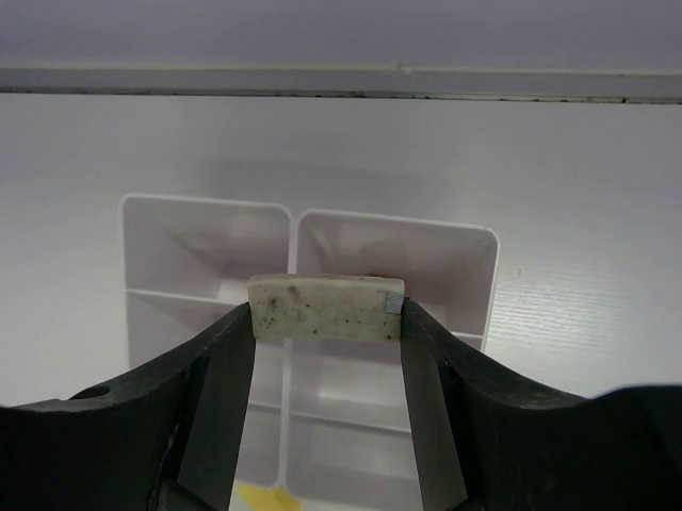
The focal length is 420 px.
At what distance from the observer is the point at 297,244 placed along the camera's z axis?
205mm

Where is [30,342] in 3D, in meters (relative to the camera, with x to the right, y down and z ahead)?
(-0.266, 0.071, 0.354)

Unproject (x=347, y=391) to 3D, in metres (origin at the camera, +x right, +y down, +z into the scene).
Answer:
(0.004, 0.097, 0.308)

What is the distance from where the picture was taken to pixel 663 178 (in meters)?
0.32

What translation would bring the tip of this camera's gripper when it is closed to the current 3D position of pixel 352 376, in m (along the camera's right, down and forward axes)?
(0.012, 0.068, 0.162)

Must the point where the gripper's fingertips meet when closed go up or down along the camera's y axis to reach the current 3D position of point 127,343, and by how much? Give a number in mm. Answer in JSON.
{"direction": "down", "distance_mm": 28}

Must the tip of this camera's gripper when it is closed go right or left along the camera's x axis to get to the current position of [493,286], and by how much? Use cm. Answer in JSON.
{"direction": "right", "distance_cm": 7.6}

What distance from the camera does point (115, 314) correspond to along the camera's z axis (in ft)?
1.15

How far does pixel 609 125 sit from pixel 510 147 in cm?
8.0

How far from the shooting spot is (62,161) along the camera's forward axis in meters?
0.40

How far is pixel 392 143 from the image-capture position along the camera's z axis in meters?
0.36

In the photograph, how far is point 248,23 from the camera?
35.6cm

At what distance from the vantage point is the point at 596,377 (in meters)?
0.29

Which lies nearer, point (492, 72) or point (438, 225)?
point (438, 225)

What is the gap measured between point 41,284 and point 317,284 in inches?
13.30

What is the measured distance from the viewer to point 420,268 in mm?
273

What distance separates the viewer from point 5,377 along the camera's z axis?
34.8 centimetres

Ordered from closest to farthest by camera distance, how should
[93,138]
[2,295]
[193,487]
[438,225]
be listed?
1. [193,487]
2. [438,225]
3. [2,295]
4. [93,138]

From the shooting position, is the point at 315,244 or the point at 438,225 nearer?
the point at 438,225

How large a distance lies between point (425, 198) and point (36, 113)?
1.293 feet

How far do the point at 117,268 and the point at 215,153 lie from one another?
0.433 ft

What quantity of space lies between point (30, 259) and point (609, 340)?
48.1 centimetres

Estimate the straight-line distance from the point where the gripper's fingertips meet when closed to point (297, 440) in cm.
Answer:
12.5

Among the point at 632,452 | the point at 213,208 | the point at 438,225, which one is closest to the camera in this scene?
the point at 632,452

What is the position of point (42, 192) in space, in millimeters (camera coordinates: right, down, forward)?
(-284, -63, 393)

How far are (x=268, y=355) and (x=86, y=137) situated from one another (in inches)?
11.05

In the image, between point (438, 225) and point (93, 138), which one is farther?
point (93, 138)
